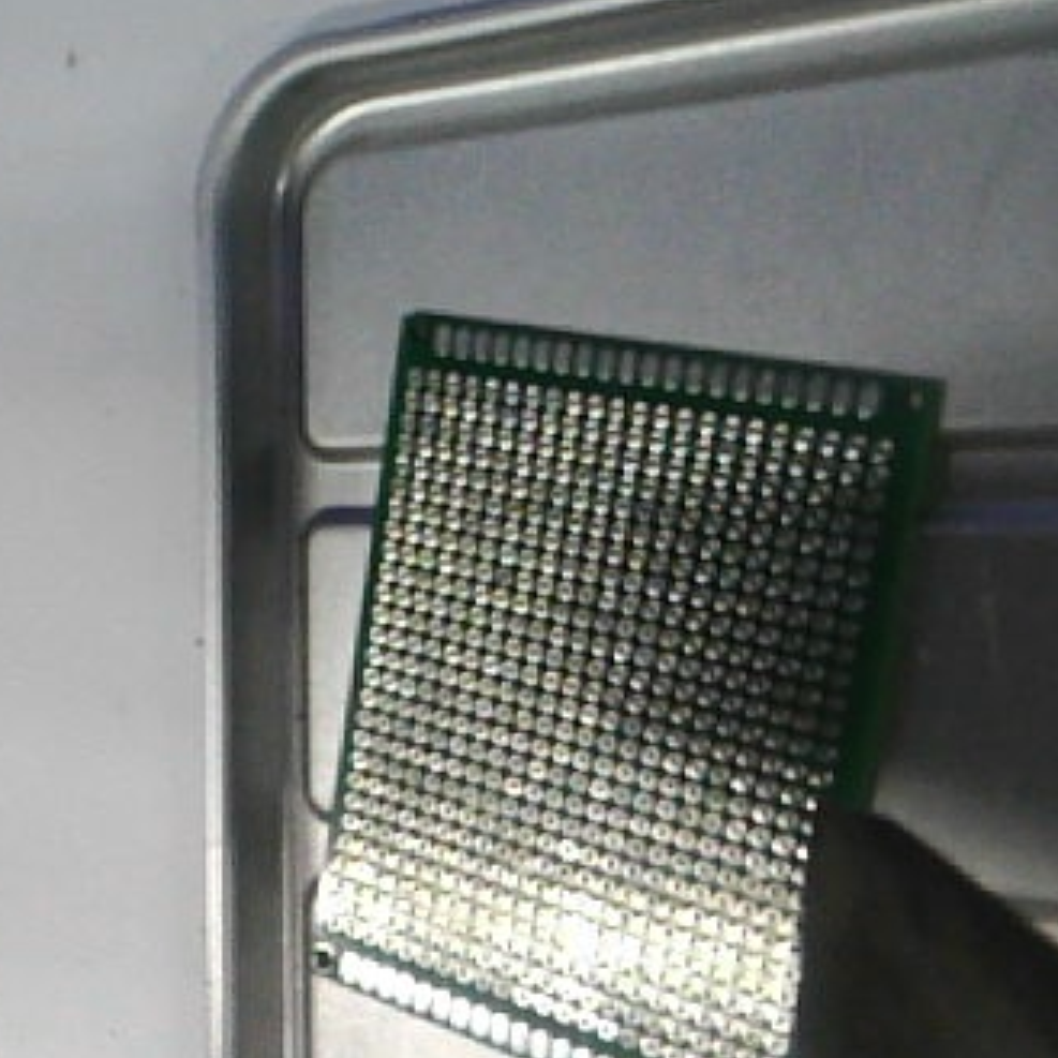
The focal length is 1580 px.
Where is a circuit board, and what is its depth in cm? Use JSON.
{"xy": [638, 548], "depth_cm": 16.8}
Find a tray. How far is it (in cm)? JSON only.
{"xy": [1046, 152], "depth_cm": 14.7}
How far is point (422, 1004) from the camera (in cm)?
18.4
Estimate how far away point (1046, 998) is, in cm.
8.6
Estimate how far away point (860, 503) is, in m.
0.15
